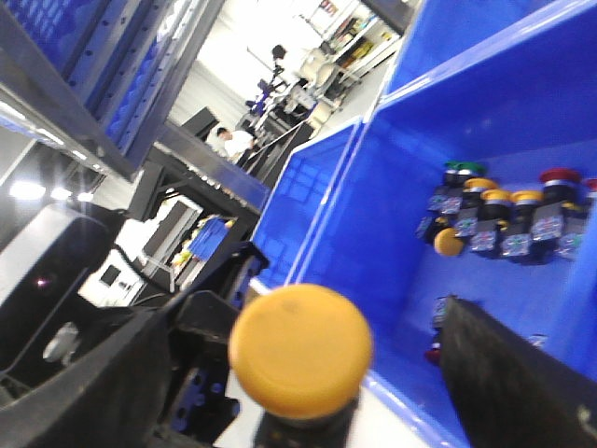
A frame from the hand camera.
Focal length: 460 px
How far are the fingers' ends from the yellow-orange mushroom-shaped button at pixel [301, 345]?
0.4 cm
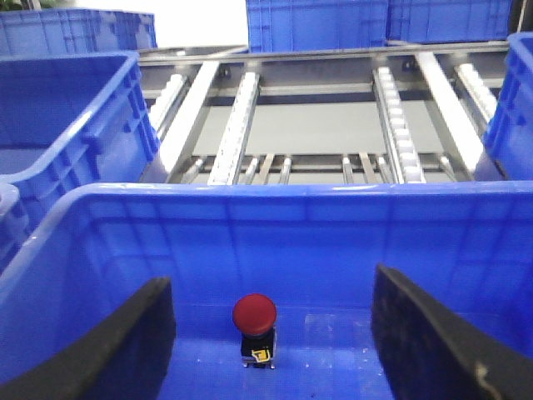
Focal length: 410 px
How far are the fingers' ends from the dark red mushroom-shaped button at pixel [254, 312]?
25.2 cm
